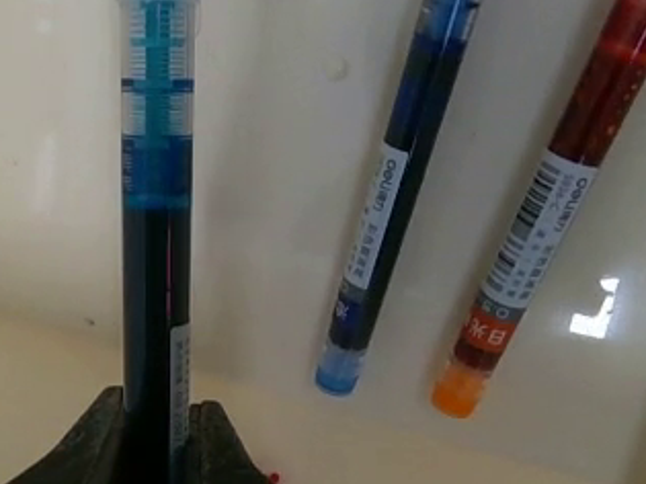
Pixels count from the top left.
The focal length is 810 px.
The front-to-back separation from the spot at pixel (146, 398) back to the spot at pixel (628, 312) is 5.2 cm.
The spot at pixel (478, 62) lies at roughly 15.7 cm from the camera.
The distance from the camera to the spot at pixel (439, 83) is 15.5 cm.
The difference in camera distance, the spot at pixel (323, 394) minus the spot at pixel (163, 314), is 8.0 cm.
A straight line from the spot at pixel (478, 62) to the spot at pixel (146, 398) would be 8.9 cm long.
